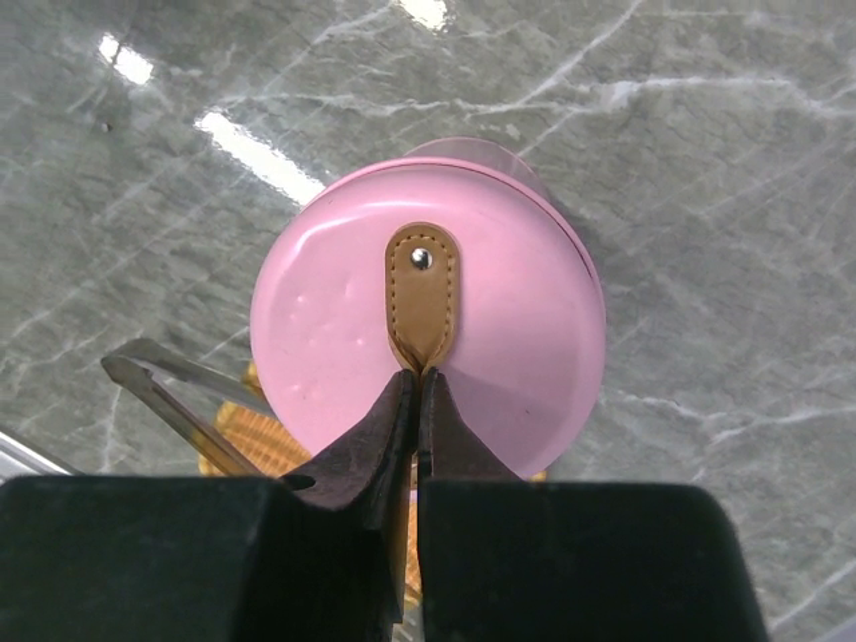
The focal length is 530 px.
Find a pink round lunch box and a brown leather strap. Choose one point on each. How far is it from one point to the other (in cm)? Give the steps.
Pink round lunch box: pixel (524, 364), depth: about 14.6 cm
Brown leather strap: pixel (423, 288), depth: about 14.1 cm
Offset in the image plane: about 3.5 cm
Depth offset = 14.6 - 14.1 = 0.5 cm
Straight-line distance = sqrt(offset in the image plane^2 + depth offset^2) = sqrt(3.5^2 + 0.5^2) = 3.5 cm
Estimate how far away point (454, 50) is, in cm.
26.4
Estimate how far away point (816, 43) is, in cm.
24.6
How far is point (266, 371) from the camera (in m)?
0.157
